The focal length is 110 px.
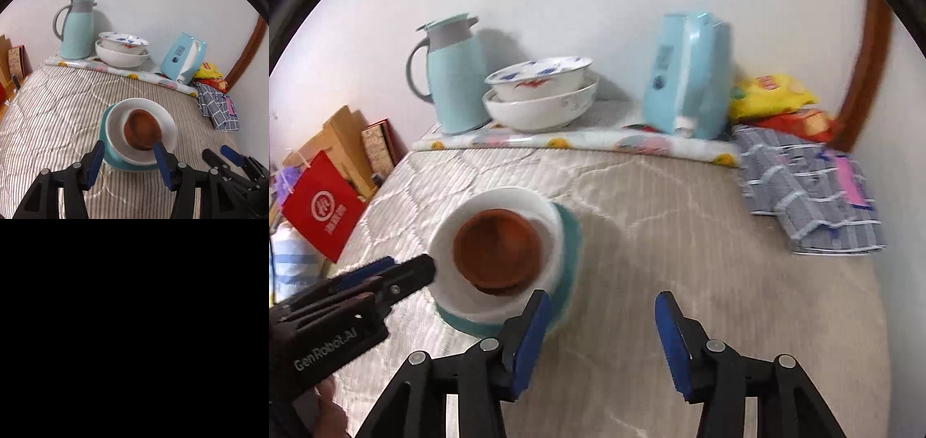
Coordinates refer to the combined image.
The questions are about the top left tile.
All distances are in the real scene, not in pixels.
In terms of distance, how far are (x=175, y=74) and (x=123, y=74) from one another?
19.6cm

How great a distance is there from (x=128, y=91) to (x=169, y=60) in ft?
0.697

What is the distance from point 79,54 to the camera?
1.126ft

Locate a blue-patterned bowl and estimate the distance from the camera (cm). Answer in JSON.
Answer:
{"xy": [123, 42], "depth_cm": 28.3}

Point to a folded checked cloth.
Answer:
(218,107)

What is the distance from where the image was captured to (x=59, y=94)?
25.1 cm

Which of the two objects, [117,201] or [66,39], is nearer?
[117,201]

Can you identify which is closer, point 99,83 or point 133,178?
point 133,178

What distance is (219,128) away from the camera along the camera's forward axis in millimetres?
352

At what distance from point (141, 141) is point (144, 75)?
243 millimetres

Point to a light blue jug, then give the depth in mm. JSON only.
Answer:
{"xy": [76, 29], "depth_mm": 268}

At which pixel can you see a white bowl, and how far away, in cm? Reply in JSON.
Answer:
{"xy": [120, 59], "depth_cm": 30.9}

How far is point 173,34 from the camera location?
16.01 inches

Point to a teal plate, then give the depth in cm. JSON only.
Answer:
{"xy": [111, 155], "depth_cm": 17.3}

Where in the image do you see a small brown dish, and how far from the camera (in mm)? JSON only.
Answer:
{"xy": [142, 129], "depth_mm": 200}

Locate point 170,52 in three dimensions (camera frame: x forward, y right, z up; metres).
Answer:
(0.386, 0.141, 0.218)

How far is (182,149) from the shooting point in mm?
259

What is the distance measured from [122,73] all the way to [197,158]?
1.093 feet

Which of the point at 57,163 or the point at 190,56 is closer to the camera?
the point at 57,163

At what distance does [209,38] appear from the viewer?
0.391m

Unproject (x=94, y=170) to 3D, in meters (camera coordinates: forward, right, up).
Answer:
(0.077, -0.032, -0.048)

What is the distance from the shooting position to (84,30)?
28.9 cm

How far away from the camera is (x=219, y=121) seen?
30.7 cm
